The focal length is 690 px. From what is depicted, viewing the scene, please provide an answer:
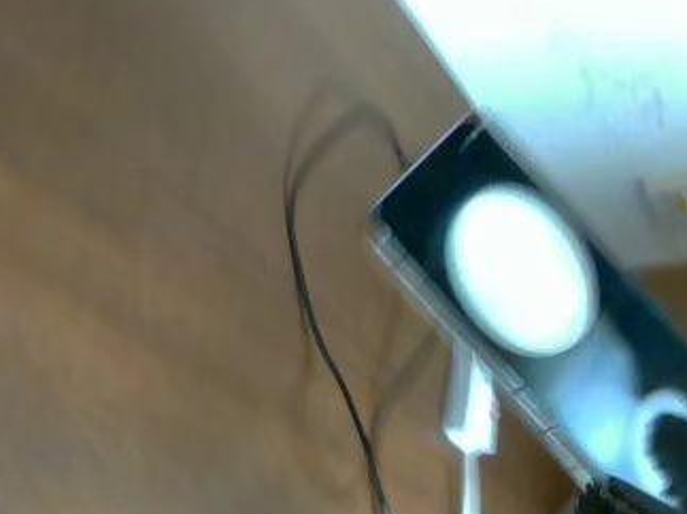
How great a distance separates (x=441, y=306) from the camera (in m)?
0.214

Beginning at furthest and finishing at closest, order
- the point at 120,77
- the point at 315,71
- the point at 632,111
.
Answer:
the point at 632,111 > the point at 315,71 > the point at 120,77

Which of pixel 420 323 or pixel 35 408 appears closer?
pixel 35 408

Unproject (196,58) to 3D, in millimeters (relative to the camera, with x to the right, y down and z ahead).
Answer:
(-105, -141, 483)

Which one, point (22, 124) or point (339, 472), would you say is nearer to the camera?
point (22, 124)

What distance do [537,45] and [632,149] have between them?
0.714 ft

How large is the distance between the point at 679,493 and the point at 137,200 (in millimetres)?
320

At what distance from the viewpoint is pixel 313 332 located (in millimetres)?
547

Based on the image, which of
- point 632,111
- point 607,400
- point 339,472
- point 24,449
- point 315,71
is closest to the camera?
point 607,400

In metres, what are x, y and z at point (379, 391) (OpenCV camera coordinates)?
(0.030, 0.119, 0.614)

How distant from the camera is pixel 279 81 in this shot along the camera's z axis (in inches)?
21.98

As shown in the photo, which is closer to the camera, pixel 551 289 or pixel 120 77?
pixel 551 289

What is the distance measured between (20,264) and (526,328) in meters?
0.257

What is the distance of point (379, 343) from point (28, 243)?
348mm

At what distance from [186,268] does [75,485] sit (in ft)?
0.495

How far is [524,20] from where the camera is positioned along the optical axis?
2.451ft

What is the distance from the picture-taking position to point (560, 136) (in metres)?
0.899

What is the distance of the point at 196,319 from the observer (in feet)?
1.461

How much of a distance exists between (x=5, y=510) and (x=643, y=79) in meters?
0.755

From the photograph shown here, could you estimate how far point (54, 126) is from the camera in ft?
1.235

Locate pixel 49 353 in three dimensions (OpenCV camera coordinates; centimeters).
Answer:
(-15.7, 5.2, 35.3)

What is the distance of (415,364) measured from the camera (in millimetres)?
670

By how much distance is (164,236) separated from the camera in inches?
17.05
